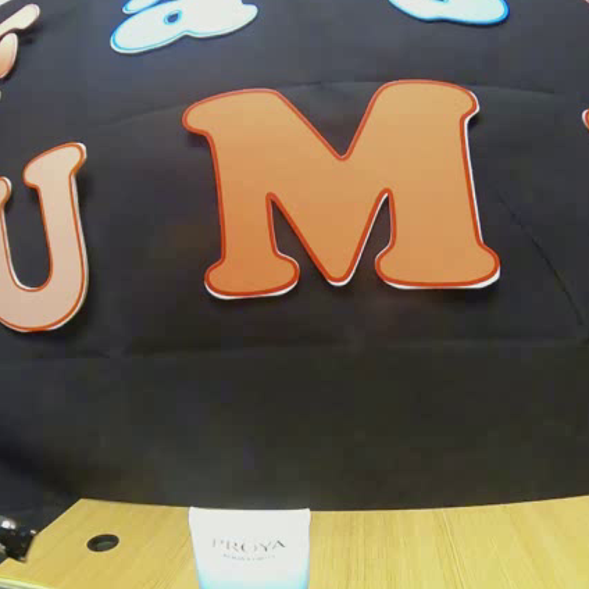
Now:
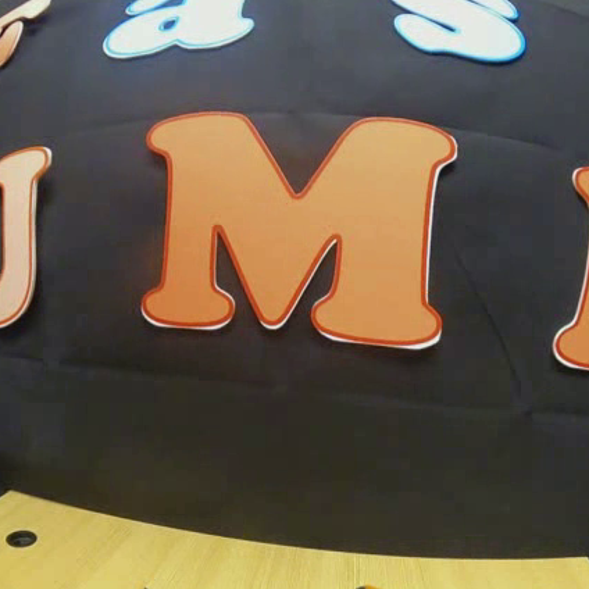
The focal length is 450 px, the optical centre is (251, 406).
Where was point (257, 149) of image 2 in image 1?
[295, 119]
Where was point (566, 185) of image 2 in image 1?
[578, 126]
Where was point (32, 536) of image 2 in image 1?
[113, 539]
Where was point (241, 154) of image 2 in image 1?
[279, 126]
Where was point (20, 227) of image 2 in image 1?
[63, 224]
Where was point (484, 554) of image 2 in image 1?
[569, 493]
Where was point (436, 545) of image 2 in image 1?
[524, 488]
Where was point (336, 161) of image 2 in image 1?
[372, 122]
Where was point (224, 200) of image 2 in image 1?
[272, 169]
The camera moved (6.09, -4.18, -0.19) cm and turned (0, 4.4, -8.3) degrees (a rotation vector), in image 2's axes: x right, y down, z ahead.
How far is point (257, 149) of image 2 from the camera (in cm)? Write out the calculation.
In image 1: (295, 119)
Lens distortion: too large to triangulate
Estimated depth ≈ 41.7 cm
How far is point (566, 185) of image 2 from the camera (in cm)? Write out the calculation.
In image 1: (578, 126)
Lens distortion: too large to triangulate
Estimated depth ≈ 35.0 cm
